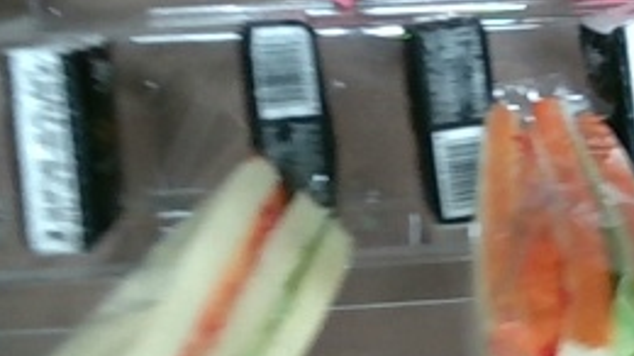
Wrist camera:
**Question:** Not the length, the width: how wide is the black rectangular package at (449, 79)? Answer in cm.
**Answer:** 2.5

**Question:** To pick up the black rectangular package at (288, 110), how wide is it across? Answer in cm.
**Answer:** 2.7

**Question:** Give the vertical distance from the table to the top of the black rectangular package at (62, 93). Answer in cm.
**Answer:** 14.5

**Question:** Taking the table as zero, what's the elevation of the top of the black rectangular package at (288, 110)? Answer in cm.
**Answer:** 14.6

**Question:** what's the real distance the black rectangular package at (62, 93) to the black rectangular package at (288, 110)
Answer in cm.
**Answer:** 7.9

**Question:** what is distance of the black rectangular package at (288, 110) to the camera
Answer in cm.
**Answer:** 33.0

